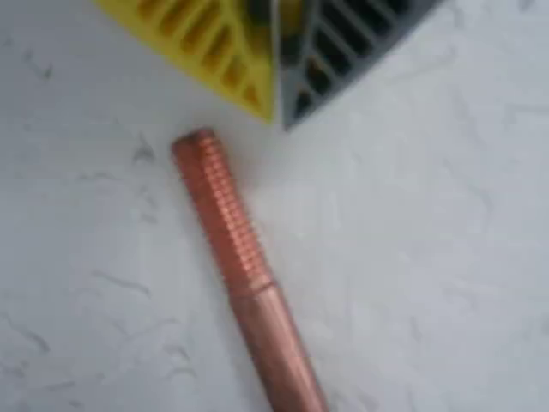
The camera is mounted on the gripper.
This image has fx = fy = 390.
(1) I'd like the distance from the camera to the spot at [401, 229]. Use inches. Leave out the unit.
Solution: 5.4
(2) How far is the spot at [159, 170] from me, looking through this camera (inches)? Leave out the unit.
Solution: 5.4
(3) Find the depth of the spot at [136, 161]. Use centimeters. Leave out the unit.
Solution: 13.8
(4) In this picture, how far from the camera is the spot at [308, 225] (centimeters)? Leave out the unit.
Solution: 13.7
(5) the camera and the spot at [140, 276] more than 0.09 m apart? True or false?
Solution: true
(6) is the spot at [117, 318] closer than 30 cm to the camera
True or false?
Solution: true
